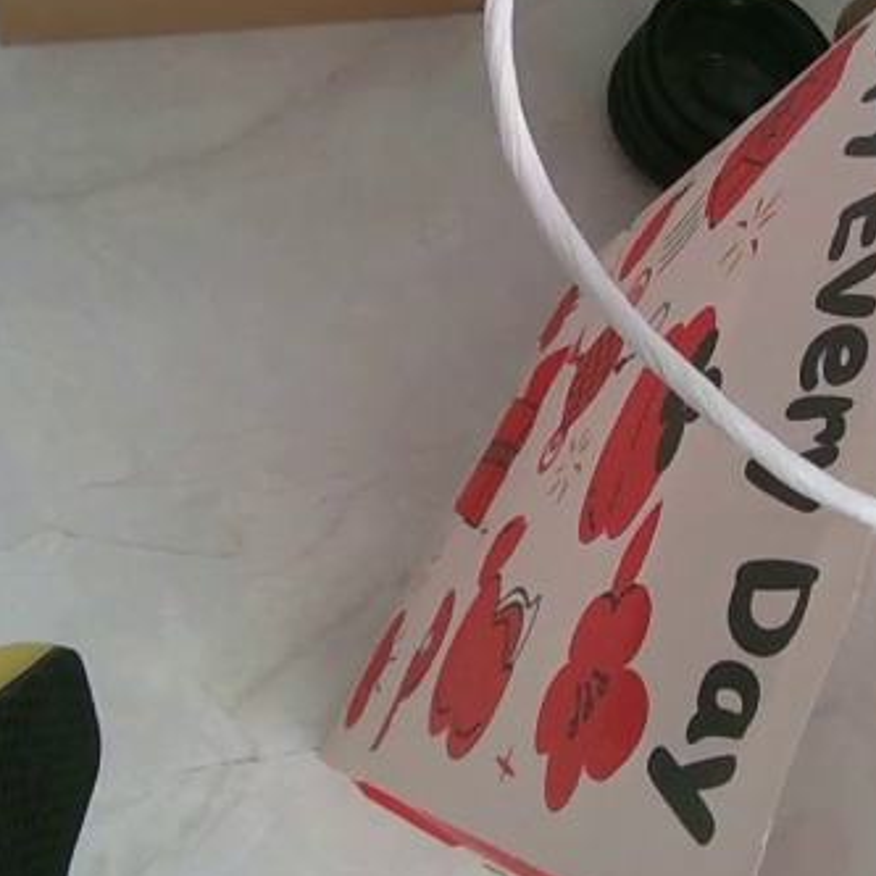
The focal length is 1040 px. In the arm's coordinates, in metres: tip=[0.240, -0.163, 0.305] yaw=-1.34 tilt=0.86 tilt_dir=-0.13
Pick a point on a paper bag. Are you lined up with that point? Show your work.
Paper bag: at (585, 690)
Spot straight below the gripper: (201, 677)
Error right in the picture ≈ 0.043 m
Error up in the picture ≈ -0.002 m
Picture right, in the arm's axes = (cos(yaw), sin(yaw)) = (cos(-1.34), sin(-1.34)) = (0.229, -0.973)
Picture up, in the arm's axes = (-sin(yaw), cos(yaw)) = (0.973, 0.229)
Move = error right · picture right + error up · picture up = 0.043 · (0.229, -0.973) + (-0.002) · (0.973, 0.229) = (0.008, -0.042) m
New position = tip + move = (0.240, -0.163) + (0.008, -0.042) = (0.248, -0.205) m
Distance to move = √(0.008² + (-0.042)²) = 0.043 m
Lined up (within 0.02 m)? 0.043 ≥ 0.02, so no
